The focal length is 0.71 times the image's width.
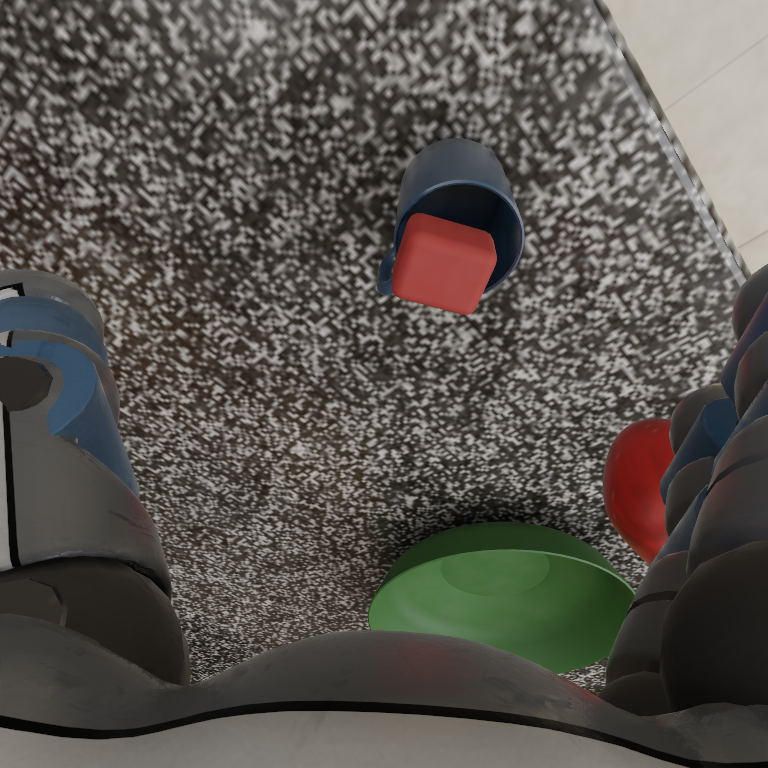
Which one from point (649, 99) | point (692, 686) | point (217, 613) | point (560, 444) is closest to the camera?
point (692, 686)

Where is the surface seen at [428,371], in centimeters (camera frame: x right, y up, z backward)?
(4.7, 1.3, -58.2)

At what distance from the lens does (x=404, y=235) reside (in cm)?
36.3

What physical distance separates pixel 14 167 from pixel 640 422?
0.552 m

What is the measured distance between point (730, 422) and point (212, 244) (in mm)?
470

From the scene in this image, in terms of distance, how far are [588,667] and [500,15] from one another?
105.2 centimetres

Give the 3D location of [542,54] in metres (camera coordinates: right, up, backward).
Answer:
(0.111, 0.232, -0.389)

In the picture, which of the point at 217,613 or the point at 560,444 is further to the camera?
the point at 217,613

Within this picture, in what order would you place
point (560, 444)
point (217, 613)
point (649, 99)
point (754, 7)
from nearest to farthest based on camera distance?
1. point (649, 99)
2. point (560, 444)
3. point (217, 613)
4. point (754, 7)

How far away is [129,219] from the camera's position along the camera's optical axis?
48.7 centimetres

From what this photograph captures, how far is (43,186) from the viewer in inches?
18.58

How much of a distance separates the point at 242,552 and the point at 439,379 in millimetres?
445

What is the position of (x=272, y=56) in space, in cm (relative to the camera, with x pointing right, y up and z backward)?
(-8.0, 23.6, -39.9)

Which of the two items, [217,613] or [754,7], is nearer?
[217,613]

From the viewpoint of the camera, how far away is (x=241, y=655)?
3.506 feet

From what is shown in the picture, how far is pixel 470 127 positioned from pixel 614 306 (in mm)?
217

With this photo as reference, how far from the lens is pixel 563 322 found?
0.533 metres

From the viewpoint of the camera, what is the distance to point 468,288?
35.9 centimetres

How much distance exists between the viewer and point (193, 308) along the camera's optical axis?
54.6 centimetres

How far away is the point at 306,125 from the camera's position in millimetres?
428

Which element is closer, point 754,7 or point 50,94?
point 50,94

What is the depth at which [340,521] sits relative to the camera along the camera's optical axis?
765 mm
